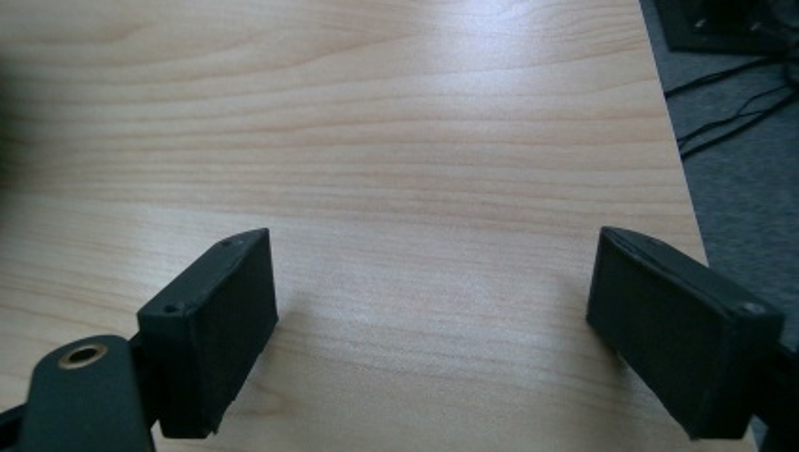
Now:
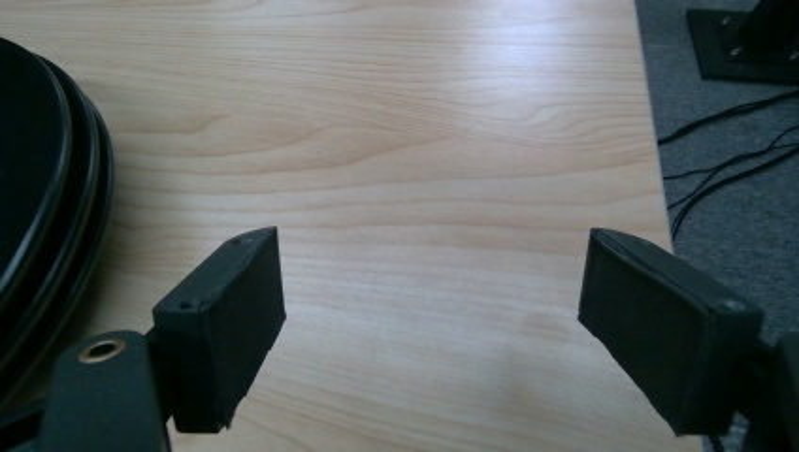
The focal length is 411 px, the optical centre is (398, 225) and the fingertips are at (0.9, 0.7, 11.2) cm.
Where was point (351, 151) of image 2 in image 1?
[299, 53]
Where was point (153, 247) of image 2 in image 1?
[55, 163]
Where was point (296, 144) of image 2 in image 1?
[235, 48]
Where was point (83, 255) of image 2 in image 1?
out of view
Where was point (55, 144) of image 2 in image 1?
out of view
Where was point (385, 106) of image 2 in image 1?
[338, 7]
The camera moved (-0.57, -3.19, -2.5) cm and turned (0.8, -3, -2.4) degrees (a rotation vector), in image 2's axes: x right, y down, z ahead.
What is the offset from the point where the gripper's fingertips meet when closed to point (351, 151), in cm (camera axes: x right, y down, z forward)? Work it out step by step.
Match in image 1: (299, 53)
Lens distortion: small
Without the rotation = (299, 53) rotated by (-0.8, 3, 2.4) degrees = (329, 58)
Parallax in y = 58 - 151 = -93 px
Pixels from centre = 58 - 225 = -167 px
Depth = (focal length * move down - pixels from centre * move ahead) / parallax = (411 * (-3.19) - (-167) * (-2.5)) / (-93) = (-1311.09 - 417.5) / (-93) = -1728.59 / (-93) = 18.6 cm
Right of the camera = (x - centre x) * depth / focal length = (351 - 398) * 18.6 / 411 = -2.1 cm
Down from the camera = (y - centre y) * depth / focal length = (151 - 225) * 18.6 / 411 = -3.3 cm
From the fingertips = (right, down, depth) - fingertips = (-2.1, -3.3, 18.6) - (0.9, 0.7, 11.2) = (-3.0, -4.0, 7.4) cm
Between the fingers? no
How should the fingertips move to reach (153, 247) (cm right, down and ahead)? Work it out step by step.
Match in image 1: (55, 163)
Lens distortion: small
Without the rotation = (55, 163) rotated by (-0.8, 3, 2.4) degrees = (93, 158)
Parallax in y = 158 - 247 = -89 px
Pixels from centre = 158 - 225 = -67 px
Depth = (focal length * move down - pixels from centre * move ahead) / parallax = (411 * (-3.19) - (-67) * (-2.5)) / (-89) = (-1311.09 - 167.5) / (-89) = -1478.59 / (-89) = 16.6 cm
Right of the camera = (x - centre x) * depth / focal length = (153 - 398) * 16.6 / 411 = -9.9 cm
Down from the camera = (y - centre y) * depth / focal length = (247 - 225) * 16.6 / 411 = 0.9 cm
From the fingertips = (right, down, depth) - fingertips = (-9.9, 0.9, 16.6) - (0.9, 0.7, 11.2) = (-10.8, 0.2, 5.4) cm
Between the fingers? no
